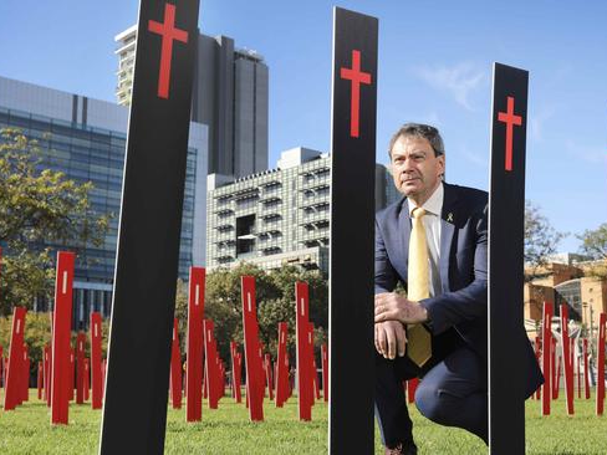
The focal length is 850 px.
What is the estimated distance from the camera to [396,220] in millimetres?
5160

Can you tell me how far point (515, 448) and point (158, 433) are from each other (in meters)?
2.07

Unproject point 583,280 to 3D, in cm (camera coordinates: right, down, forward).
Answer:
(1786, 337, 5381)

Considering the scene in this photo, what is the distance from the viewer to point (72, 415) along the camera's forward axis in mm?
11958

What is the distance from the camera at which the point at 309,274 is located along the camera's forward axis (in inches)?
1999

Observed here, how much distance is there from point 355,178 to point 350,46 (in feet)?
2.19

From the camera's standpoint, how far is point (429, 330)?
15.9ft

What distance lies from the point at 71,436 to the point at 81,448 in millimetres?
1041

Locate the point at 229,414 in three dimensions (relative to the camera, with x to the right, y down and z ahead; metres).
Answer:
(-1.06, 2.68, 12.28)

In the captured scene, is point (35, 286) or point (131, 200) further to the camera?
point (35, 286)

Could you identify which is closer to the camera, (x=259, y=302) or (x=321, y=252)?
(x=259, y=302)

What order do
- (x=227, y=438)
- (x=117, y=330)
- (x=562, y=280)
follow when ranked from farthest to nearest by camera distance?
(x=562, y=280) → (x=227, y=438) → (x=117, y=330)

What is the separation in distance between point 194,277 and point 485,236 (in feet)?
17.9

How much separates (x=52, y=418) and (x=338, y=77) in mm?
6578

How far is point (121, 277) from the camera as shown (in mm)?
3580

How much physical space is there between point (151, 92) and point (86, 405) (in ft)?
42.5

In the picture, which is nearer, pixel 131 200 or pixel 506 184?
pixel 131 200

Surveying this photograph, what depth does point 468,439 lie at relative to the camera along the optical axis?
7828 mm

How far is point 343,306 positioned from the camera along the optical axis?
161 inches

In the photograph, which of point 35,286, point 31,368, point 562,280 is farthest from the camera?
point 562,280

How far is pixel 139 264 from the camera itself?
3619 millimetres

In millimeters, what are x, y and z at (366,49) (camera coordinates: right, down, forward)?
(317, -901, 4300)

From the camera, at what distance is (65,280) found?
27.3 feet
